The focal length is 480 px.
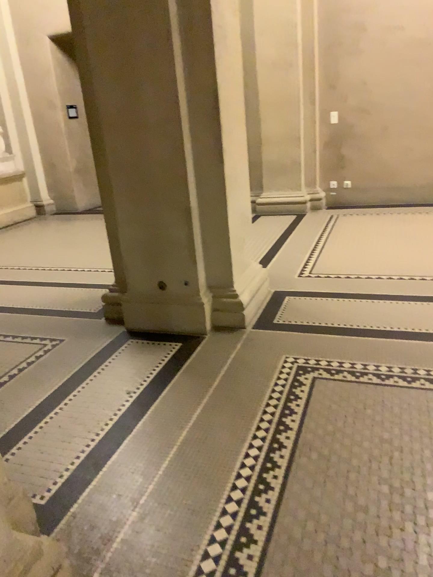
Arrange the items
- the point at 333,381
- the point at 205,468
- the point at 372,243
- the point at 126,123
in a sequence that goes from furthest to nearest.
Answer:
the point at 372,243 → the point at 126,123 → the point at 333,381 → the point at 205,468

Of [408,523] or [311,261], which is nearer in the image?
[408,523]

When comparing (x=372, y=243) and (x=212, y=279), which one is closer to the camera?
(x=212, y=279)

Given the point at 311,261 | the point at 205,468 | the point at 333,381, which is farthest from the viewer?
the point at 311,261

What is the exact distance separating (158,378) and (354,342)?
3.87ft

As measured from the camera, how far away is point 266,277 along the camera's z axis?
3.71 metres

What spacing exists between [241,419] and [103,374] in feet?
3.05

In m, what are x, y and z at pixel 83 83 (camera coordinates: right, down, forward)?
(-0.87, -1.31, 3.15)

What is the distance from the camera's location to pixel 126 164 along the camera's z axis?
2.96m

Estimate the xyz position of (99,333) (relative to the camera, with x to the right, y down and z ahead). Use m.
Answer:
(-0.81, 0.36, 3.33)

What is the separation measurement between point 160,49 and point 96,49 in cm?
46

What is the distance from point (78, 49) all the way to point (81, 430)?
7.69 feet

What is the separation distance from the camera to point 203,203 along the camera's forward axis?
3.05m

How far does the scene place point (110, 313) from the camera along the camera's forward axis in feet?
11.4

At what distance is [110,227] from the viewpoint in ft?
10.4

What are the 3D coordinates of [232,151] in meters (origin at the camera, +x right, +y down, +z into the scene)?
(0.11, -0.84, 3.05)

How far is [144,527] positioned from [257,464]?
1.66 ft

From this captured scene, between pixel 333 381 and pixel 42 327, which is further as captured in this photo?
pixel 42 327

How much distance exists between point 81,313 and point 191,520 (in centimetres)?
231

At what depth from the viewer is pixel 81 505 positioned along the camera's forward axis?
182 cm

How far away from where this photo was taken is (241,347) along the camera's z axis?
9.55 ft

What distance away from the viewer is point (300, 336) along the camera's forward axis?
9.83ft

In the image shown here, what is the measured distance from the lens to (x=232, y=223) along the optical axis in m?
3.14
